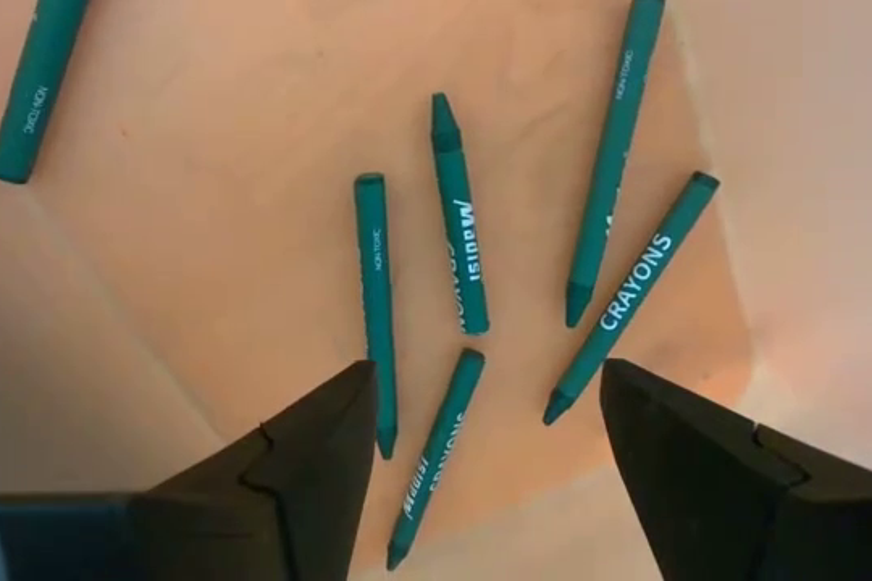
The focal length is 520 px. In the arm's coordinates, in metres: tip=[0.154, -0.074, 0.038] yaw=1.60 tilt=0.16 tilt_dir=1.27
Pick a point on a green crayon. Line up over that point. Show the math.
Green crayon: pixel (50, 45)
Going straight down, the gripper lands at: (459, 305)
Offset right in the image ≈ -0.090 m
Offset up in the image ≈ 0.068 m
Image right, in the arm's axes = (cos(yaw), sin(yaw)) = (cos(1.60), sin(1.60)) = (-0.029, 1.000)
Image up, in the arm's axes = (-sin(yaw), cos(yaw)) = (-1.000, -0.029)
Move = offset right * image right + offset up * image up = -0.090 * (-0.029, 1.000) + 0.068 * (-1.000, -0.029) = (-0.065, -0.092) m
Goal = tip + move = (0.154, -0.074) + (-0.065, -0.092) = (0.089, -0.166) m
Distance to move = sqrt((-0.065)^2 + (-0.092)^2) = 0.113 m
Already lined up (within 0.02 m)? 0.113 >= 0.02, so no
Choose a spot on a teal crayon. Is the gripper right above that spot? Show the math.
Teal crayon: pixel (679, 220)
Going straight down, the gripper lands at: (459, 305)
Offset right in the image ≈ 0.062 m
Offset up in the image ≈ 0.023 m
Image right, in the arm's axes = (cos(yaw), sin(yaw)) = (cos(1.60), sin(1.60)) = (-0.029, 1.000)
Image up, in the arm's axes = (-sin(yaw), cos(yaw)) = (-1.000, -0.029)
Move = offset right * image right + offset up * image up = 0.062 * (-0.029, 1.000) + 0.023 * (-1.000, -0.029) = (-0.025, 0.061) m
Goal = tip + move = (0.154, -0.074) + (-0.025, 0.061) = (0.129, -0.013) m
Distance to move = sqrt((-0.025)^2 + 0.061^2) = 0.066 m
Lined up (within 0.02 m)? 0.066 >= 0.02, so no
